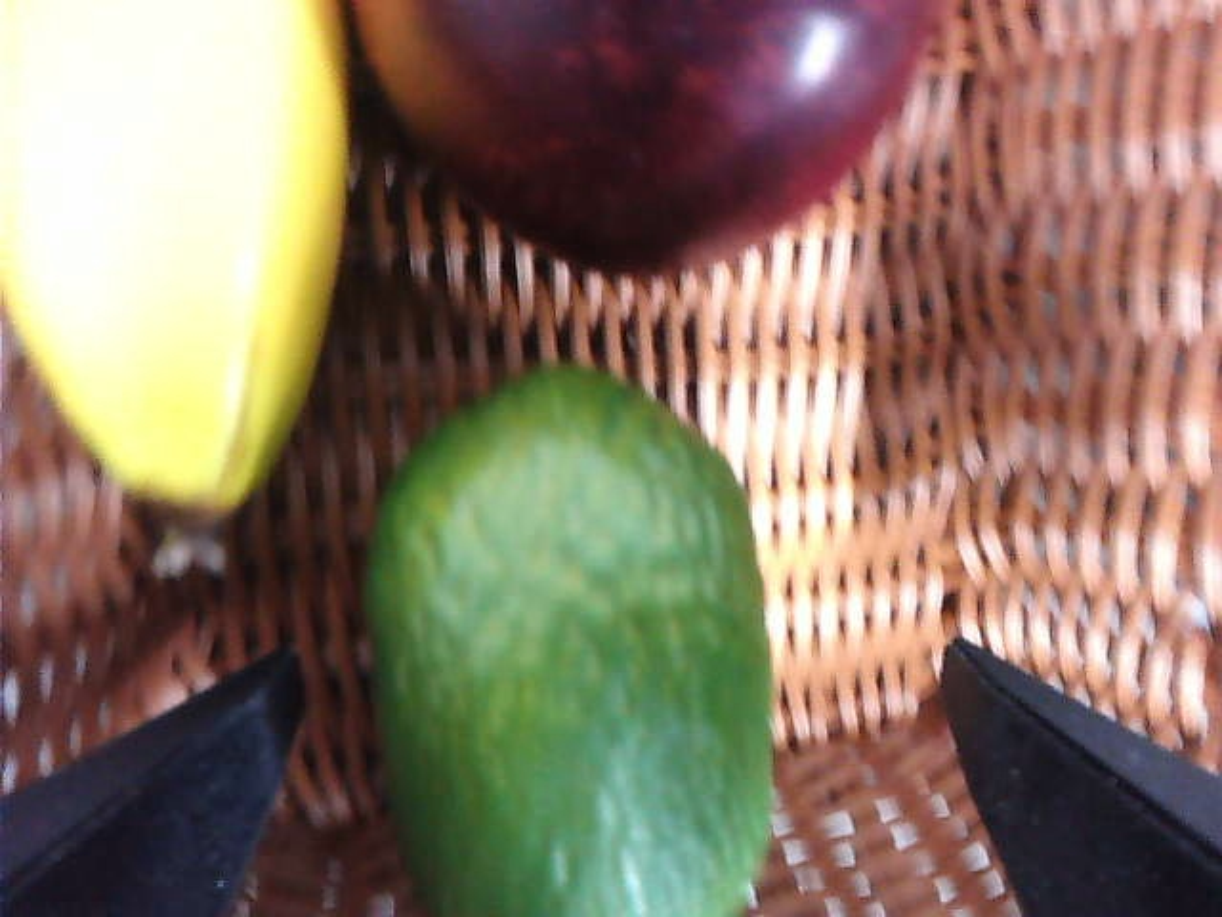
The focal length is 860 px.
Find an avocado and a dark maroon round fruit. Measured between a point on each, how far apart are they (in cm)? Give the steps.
Avocado: pixel (569, 652), depth ≈ 10.0 cm
Dark maroon round fruit: pixel (640, 106), depth ≈ 8.8 cm
Gap in the image plane ≈ 5.8 cm
Depth gap = 10.0 − 8.8 = 1.2 cm
Distance = √(gap in the image plane² + depth gap²) = √(5.8² + 1.2²) = 5.9 cm
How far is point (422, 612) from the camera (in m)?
0.10
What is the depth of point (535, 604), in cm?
10.1
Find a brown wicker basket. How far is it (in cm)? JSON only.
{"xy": [898, 480], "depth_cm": 16.1}
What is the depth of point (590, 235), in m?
0.11
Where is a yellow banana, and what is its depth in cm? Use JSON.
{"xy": [174, 230], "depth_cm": 9.9}
